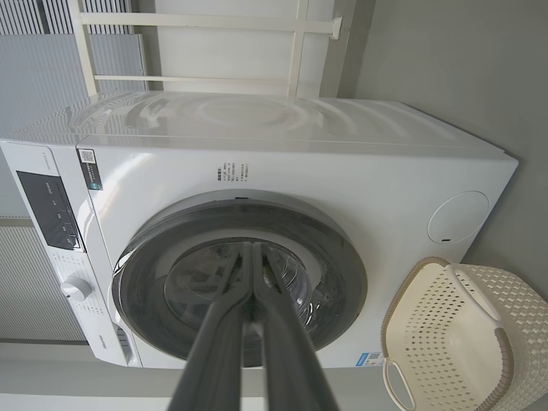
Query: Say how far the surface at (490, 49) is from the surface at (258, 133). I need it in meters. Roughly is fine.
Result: 0.45 meters
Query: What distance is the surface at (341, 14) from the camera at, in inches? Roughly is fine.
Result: 38 inches
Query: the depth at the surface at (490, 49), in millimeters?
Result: 521 millimeters
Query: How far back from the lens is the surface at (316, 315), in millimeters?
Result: 594 millimeters
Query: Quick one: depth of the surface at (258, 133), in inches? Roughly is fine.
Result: 18 inches
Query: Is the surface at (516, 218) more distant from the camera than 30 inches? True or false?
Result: False
